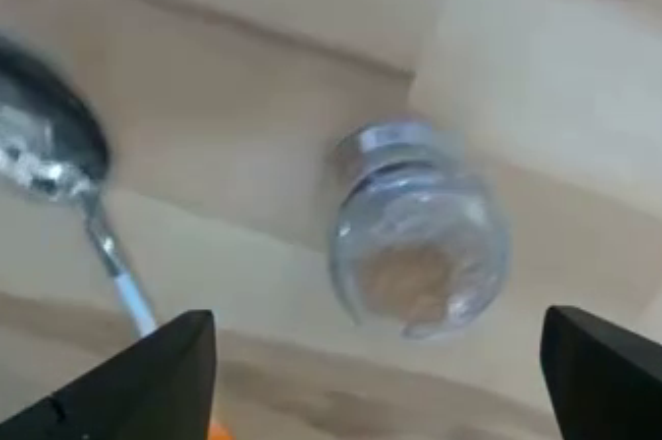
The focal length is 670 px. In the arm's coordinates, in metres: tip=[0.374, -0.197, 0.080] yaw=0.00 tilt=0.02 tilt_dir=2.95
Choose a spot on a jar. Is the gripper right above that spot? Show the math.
Jar: at (422, 235)
Going straight down, the gripper lands at: (379, 238)
Error right in the image ≈ 0.010 m
Error up in the image ≈ 0.001 m
Image right, in the arm's axes = (cos(yaw), sin(yaw)) = (cos(0.00), sin(0.00)) = (1.000, 0.000)
Image up, in the arm's axes = (-sin(yaw), cos(yaw)) = (0.000, 1.000)
Move = error right × image right + error up × image up = 0.010 × (1.000, 0.000) + 0.001 × (0.000, 1.000) = (0.010, 0.001) m
Target = tip + move = (0.374, -0.197) + (0.010, 0.001) = (0.384, -0.196) m
Distance to move = √(0.010² + 0.001²) = 0.010 m
Lined up (within 0.02 m)? 0.010 < 0.02, so yes
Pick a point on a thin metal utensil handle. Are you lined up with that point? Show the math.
Thin metal utensil handle: at (100, 233)
Going straight down, the gripper lands at: (379, 238)
Error right in the image ≈ -0.079 m
Error up in the image ≈ -0.012 m
Image right, in the arm's axes = (cos(yaw), sin(yaw)) = (cos(0.00), sin(0.00)) = (1.000, 0.000)
Image up, in the arm's axes = (-sin(yaw), cos(yaw)) = (0.000, 1.000)
Move = error right × image right + error up × image up = -0.079 × (1.000, 0.000) + (-0.012) × (0.000, 1.000) = (-0.079, -0.012) m
Target = tip + move = (0.374, -0.197) + (-0.079, -0.012) = (0.295, -0.209) m
Distance to move = √((-0.079)² + (-0.012)²) = 0.080 m
Lined up (within 0.02 m)? 0.080 ≥ 0.02, so no
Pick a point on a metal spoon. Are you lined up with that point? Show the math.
Metal spoon: at (29, 125)
Going straight down, the gripper lands at: (379, 238)
Error right in the image ≈ -0.086 m
Error up in the image ≈ 0.023 m
Image right, in the arm's axes = (cos(yaw), sin(yaw)) = (cos(0.00), sin(0.00)) = (1.000, 0.000)
Image up, in the arm's axes = (-sin(yaw), cos(yaw)) = (0.000, 1.000)
Move = error right × image right + error up × image up = -0.086 × (1.000, 0.000) + 0.023 × (0.000, 1.000) = (-0.086, 0.023) m
Target = tip + move = (0.374, -0.197) + (-0.086, 0.023) = (0.288, -0.174) m
Distance to move = √((-0.086)² + 0.023²) = 0.089 m
Lined up (within 0.02 m)? 0.089 ≥ 0.02, so no
